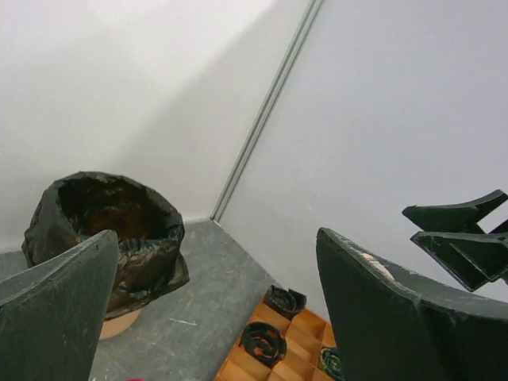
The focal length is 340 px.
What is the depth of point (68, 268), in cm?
9.8
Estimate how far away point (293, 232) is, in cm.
103.0
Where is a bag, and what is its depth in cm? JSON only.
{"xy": [96, 202], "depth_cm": 69.1}
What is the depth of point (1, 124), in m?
0.62
